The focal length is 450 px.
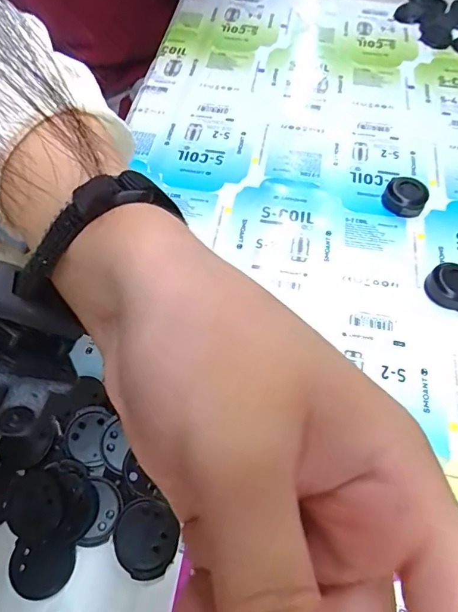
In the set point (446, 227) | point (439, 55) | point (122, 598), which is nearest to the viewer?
point (122, 598)

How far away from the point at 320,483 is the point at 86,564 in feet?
0.56

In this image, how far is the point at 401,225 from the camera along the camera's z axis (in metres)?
0.33

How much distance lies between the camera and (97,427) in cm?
23.3

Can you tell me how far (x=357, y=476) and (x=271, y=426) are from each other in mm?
22

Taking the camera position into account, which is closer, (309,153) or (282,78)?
(309,153)

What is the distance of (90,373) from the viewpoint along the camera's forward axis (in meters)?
0.25

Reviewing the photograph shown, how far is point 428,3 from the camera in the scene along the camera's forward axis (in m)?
0.50

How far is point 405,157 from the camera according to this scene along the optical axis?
1.213 ft

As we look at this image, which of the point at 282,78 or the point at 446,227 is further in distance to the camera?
the point at 282,78

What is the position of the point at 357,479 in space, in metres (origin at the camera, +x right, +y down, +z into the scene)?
(0.024, 0.033, 0.086)

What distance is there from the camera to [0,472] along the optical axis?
0.23 meters

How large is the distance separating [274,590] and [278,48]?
0.49 m

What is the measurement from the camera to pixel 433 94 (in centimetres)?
41.8

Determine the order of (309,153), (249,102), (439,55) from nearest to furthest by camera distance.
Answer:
(309,153)
(249,102)
(439,55)

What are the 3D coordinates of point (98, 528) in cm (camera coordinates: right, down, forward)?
(-6.3, 10.7, 21.4)

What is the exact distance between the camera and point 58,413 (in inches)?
9.51

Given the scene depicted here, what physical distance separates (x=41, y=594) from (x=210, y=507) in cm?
17.5

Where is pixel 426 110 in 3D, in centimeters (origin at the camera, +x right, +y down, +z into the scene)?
(17.2, -17.0, 40.7)

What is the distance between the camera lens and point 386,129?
386 millimetres

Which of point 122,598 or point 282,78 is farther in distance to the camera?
point 282,78

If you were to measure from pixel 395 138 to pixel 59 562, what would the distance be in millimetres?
379

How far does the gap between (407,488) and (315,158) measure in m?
0.33
